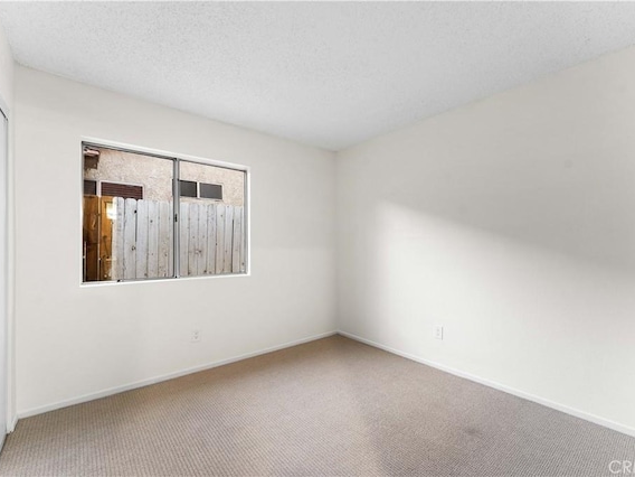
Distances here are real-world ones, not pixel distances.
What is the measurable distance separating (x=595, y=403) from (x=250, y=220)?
3171 millimetres

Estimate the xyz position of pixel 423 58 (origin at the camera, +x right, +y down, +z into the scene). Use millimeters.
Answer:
(721, -1225, 2181)

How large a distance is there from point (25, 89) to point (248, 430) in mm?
2797

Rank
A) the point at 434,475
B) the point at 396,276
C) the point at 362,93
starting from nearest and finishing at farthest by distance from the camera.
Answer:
the point at 434,475, the point at 362,93, the point at 396,276

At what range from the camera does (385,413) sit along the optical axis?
2.28 m

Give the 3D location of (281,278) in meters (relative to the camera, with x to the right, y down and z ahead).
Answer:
(-0.42, 0.46, 3.67)

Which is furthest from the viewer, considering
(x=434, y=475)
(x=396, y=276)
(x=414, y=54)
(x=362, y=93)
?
(x=396, y=276)

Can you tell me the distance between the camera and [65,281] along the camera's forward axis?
7.71 feet

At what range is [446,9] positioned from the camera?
5.66ft

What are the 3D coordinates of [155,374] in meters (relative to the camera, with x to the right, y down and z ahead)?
(-1.41, 1.18, 2.75)

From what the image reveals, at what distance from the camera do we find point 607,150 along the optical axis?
214 cm

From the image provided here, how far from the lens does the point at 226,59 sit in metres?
2.16

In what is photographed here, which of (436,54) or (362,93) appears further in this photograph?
(362,93)

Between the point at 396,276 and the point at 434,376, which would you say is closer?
the point at 434,376

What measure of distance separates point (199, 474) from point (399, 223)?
2.73m

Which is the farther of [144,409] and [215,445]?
[144,409]

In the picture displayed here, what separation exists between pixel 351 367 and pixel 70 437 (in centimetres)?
219

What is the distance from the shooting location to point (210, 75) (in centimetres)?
235

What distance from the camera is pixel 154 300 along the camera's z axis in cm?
276

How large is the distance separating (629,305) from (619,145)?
40.7 inches

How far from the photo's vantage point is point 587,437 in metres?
2.03

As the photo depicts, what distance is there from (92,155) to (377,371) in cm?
313

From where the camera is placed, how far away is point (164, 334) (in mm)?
2806
